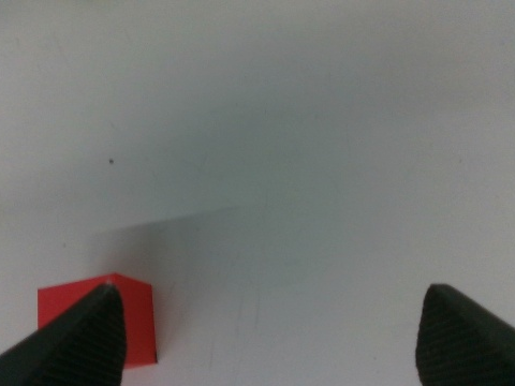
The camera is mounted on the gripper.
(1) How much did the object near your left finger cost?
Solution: I can't tell what it cost from this photo.
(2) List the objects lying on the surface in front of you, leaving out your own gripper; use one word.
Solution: Block
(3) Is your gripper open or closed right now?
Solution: It's open.
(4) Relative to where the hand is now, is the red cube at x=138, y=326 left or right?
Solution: Left
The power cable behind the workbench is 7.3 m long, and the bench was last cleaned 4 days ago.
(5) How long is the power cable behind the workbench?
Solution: The power cable behind the workbench is 7.3 m long.
